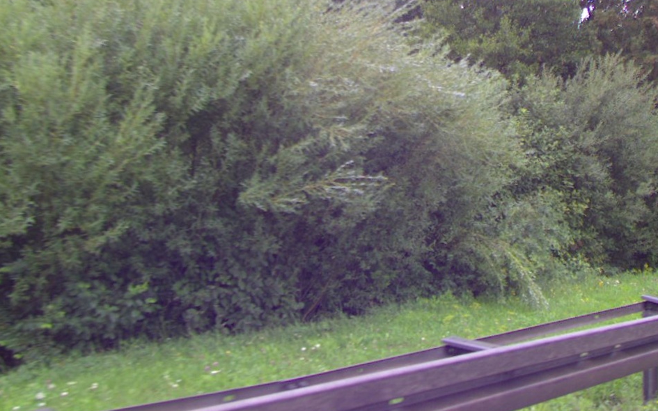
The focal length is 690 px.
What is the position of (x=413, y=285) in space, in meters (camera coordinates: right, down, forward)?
(1.31, 1.19, 10.62)

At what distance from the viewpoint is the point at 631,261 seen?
16309 millimetres

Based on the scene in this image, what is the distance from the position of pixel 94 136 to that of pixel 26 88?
0.69m

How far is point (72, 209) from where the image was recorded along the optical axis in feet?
21.9

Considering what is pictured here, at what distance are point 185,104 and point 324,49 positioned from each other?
2.29 m

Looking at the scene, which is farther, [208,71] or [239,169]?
[239,169]

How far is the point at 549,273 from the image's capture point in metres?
10.5

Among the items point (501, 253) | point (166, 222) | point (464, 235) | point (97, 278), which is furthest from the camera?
point (464, 235)

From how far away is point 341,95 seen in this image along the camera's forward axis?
26.5ft

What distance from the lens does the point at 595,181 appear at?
45.5 ft

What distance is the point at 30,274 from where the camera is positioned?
7.20m

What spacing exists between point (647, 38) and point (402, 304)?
13.9 metres

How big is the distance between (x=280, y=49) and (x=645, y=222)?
469 inches

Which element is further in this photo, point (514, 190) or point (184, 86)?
point (514, 190)

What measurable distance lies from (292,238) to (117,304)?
9.15ft

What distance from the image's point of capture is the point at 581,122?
14.6 m

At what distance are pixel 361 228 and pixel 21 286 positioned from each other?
4257 millimetres

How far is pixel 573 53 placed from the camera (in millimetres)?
19470

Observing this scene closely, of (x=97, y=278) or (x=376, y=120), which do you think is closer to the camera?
(x=97, y=278)

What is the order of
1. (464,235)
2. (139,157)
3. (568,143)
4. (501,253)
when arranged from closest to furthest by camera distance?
(139,157), (501,253), (464,235), (568,143)

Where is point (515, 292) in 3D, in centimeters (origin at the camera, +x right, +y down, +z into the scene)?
(285, 128, 1049)

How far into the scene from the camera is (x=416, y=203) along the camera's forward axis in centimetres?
1028

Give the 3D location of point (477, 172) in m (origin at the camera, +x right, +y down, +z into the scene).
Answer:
(2.39, -0.51, 11.08)
